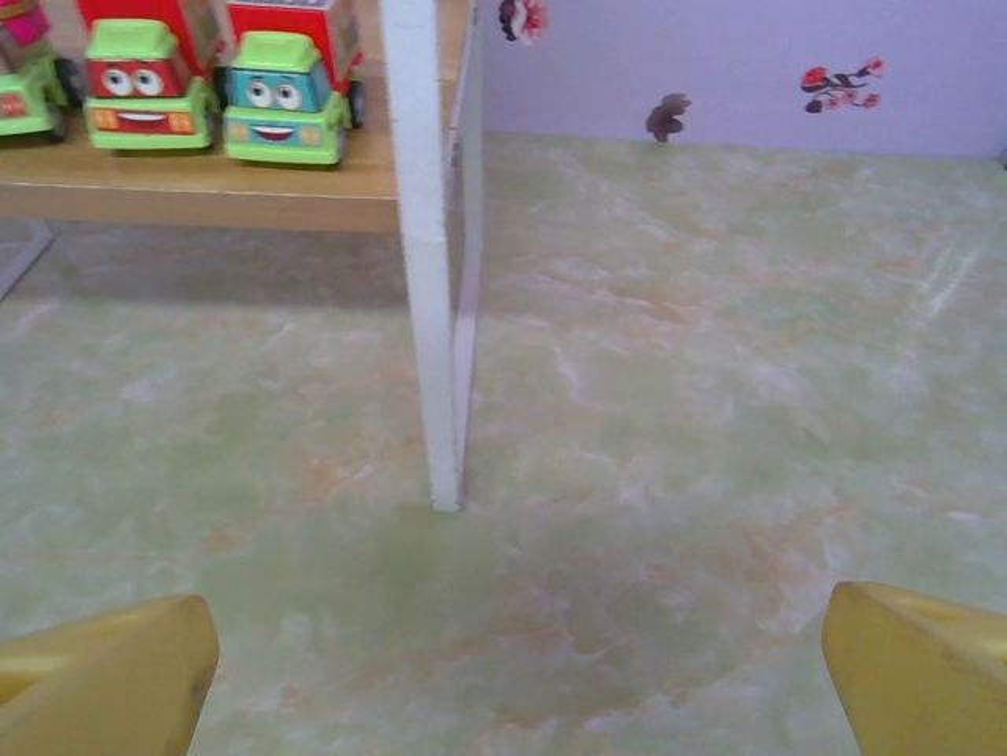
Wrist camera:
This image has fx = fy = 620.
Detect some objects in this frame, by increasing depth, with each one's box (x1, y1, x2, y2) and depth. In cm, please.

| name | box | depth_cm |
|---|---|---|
| green red toy truck | [225, 0, 365, 165] | 15.4 |
| green red toy truck | [77, 0, 225, 151] | 15.7 |

